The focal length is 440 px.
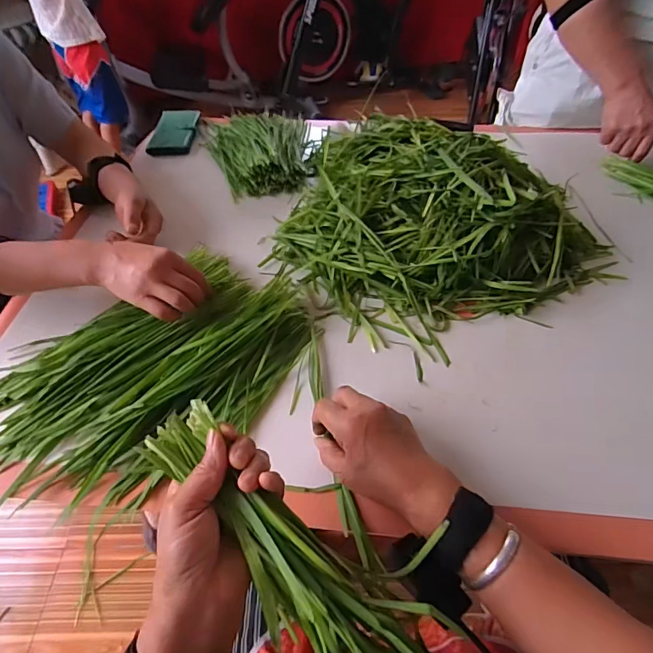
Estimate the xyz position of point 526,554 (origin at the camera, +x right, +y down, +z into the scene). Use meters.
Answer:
(0.148, 0.169, 0.324)

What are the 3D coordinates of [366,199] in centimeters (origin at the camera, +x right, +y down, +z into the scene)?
(5.3, -16.7, 57.7)

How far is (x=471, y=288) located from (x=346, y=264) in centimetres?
16.1

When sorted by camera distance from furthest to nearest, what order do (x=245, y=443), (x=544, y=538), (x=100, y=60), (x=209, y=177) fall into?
(x=100, y=60) → (x=209, y=177) → (x=544, y=538) → (x=245, y=443)

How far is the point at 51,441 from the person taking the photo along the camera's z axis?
441 mm

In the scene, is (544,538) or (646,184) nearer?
(544,538)

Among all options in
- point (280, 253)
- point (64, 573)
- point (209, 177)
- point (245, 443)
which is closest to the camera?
point (245, 443)

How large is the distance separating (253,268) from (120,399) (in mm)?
253

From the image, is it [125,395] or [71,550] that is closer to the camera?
[125,395]

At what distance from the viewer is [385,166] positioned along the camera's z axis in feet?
1.932

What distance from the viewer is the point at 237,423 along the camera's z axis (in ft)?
1.489

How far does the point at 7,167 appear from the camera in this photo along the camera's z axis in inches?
28.49

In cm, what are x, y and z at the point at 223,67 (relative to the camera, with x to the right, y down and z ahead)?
(-55.6, -139.4, 235.2)

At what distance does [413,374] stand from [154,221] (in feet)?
1.353

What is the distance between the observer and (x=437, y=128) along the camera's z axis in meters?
0.638

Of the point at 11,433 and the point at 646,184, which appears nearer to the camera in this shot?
the point at 11,433

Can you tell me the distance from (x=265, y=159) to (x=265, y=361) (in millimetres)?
381

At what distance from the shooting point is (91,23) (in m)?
1.776

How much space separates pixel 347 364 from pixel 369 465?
6.25 inches

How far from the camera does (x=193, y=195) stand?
32.91 inches

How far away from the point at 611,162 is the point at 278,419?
0.711 m

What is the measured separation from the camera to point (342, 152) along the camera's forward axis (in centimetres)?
63.8

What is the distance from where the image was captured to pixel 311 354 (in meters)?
0.508
